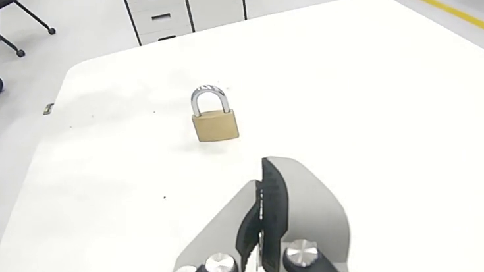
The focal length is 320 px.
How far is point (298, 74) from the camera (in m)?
0.41
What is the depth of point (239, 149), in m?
0.32
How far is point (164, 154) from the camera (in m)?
0.34
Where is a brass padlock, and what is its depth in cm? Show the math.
Position in the image: (214, 126)
Opposite edges: (192, 118), (231, 109)
Size in the image = √((231 - 192)² + (118 - 109)²) = 40 px
Actual size ≈ 4.1 cm
Distance from the camera = focal length · actual size / size in the image = 320 · 4.1 / 40 = 32.8 cm
